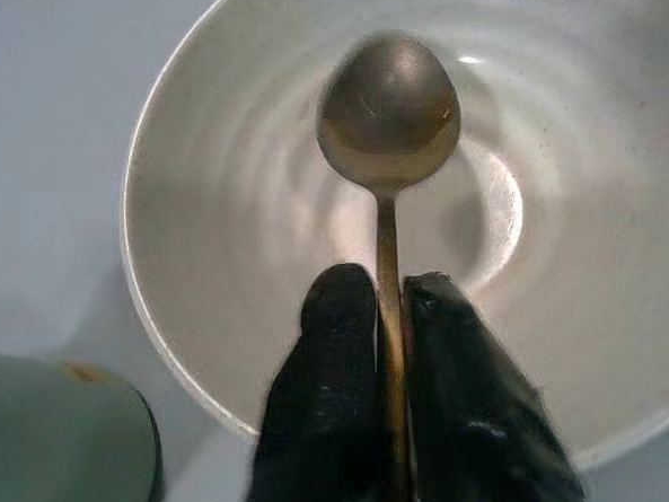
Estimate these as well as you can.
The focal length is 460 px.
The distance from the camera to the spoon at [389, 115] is 12.2 centimeters.
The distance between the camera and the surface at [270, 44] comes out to 14.6 centimeters.
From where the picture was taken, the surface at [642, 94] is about 12.6 centimeters away.
